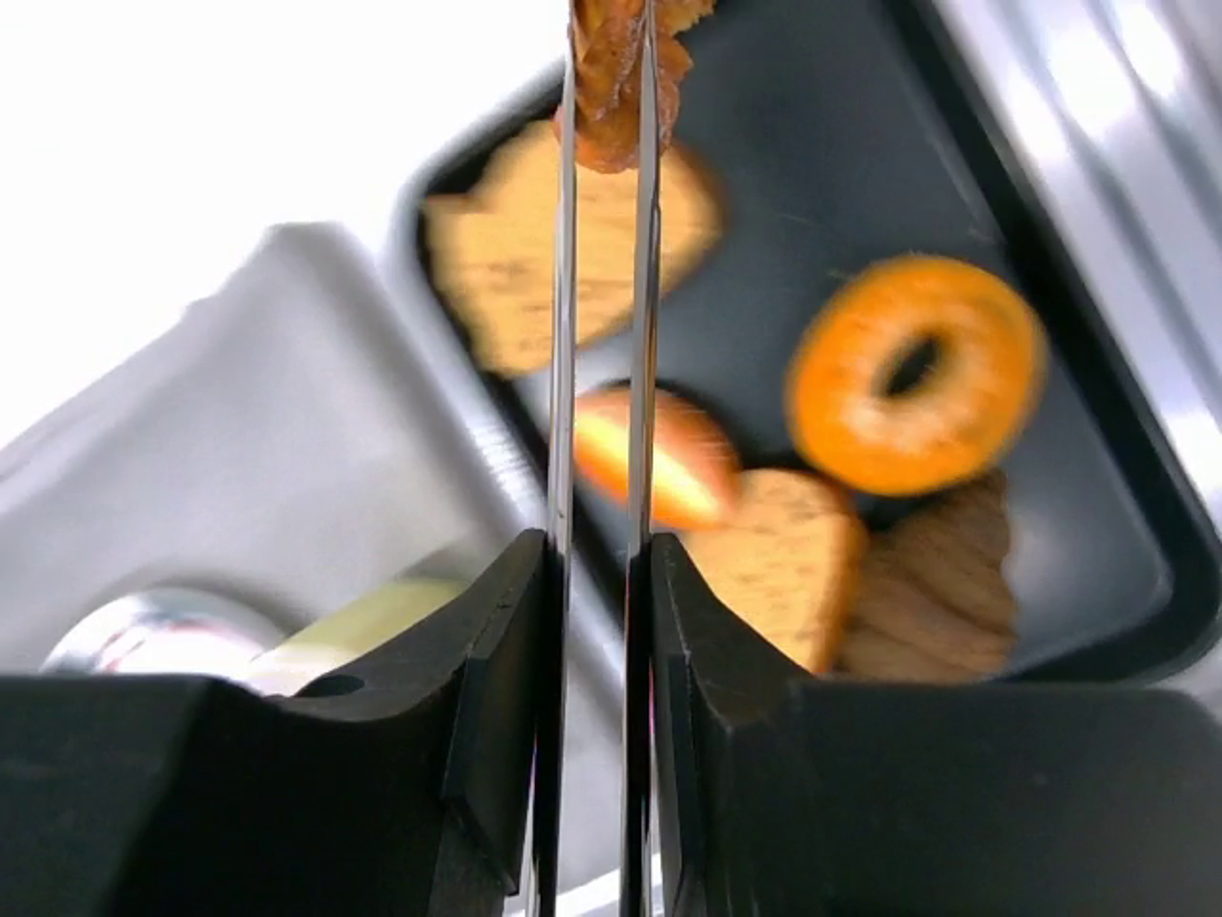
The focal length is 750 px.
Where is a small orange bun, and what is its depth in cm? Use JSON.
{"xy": [927, 438], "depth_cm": 29.0}
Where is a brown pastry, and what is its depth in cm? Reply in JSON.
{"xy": [489, 237], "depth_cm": 32.5}
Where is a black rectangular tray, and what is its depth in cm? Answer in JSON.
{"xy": [833, 115], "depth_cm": 30.9}
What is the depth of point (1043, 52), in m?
0.294
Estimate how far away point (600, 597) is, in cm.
36.3
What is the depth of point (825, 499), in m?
0.301
